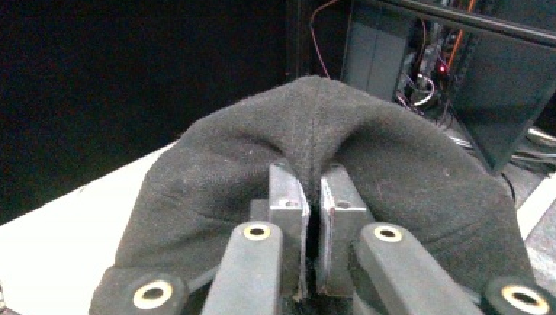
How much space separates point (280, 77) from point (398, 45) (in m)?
0.575

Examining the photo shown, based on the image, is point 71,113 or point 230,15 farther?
point 230,15

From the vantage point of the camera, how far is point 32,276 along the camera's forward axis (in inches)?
16.91

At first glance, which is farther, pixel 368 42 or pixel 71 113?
pixel 368 42

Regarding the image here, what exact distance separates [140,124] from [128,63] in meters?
0.236

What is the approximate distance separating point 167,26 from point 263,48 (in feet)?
1.478

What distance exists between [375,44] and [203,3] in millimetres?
669

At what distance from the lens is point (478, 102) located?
142.4cm

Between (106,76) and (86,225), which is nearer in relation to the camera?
(86,225)

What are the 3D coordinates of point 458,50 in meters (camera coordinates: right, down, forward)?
(0.845, -0.505, 1.489)

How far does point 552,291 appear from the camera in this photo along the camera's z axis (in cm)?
106.1

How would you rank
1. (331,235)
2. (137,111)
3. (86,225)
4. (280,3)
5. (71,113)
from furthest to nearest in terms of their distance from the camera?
(280,3), (137,111), (71,113), (86,225), (331,235)

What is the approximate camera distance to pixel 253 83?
1.464 meters

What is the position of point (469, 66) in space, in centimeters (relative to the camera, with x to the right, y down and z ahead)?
(90.9, -43.4, 150.6)

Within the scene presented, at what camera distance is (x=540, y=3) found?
1106 mm

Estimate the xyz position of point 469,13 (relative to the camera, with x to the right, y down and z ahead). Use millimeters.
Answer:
(528, -396, 873)

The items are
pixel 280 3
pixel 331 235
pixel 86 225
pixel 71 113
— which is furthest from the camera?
pixel 280 3

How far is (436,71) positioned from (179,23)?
1.214m

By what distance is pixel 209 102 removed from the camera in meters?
1.358

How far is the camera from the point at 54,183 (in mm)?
1083

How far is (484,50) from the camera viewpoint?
1.390 meters

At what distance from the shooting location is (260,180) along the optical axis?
0.349 feet

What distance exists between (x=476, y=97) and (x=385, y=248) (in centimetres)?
165.3
